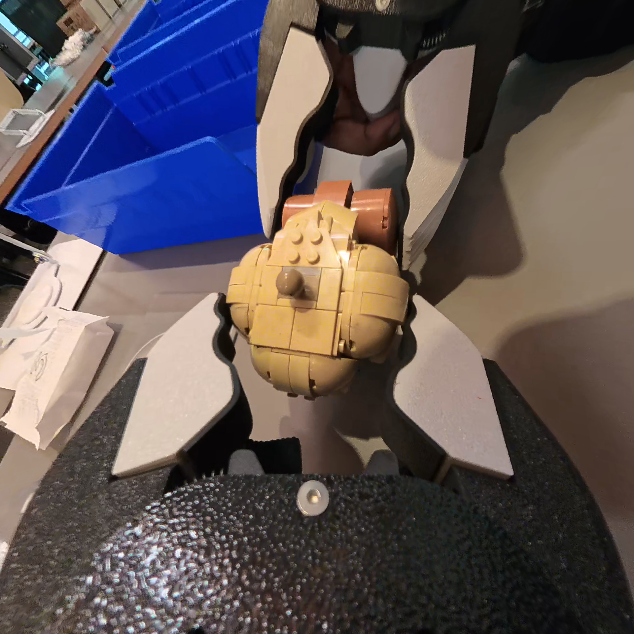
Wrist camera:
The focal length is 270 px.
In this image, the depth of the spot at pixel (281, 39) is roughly 12.3 cm.
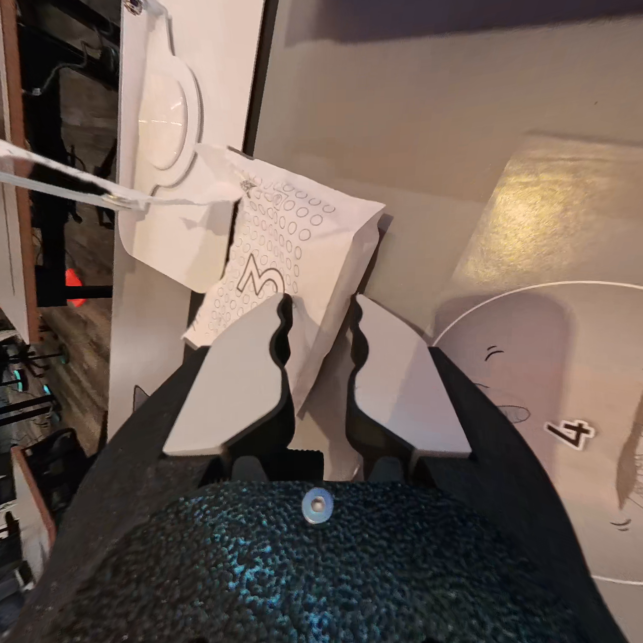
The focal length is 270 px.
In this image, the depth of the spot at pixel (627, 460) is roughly 9.4 cm.
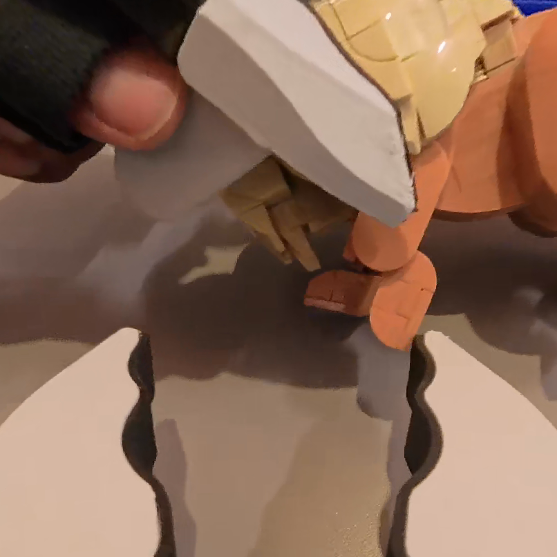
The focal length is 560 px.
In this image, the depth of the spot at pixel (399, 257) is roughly 14.2 cm.
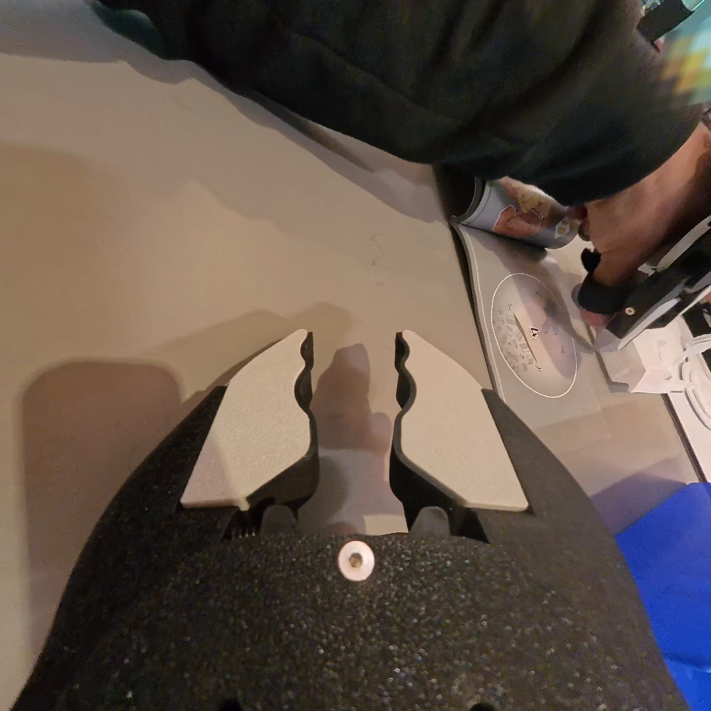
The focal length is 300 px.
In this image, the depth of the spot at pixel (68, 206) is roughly 12.9 cm.
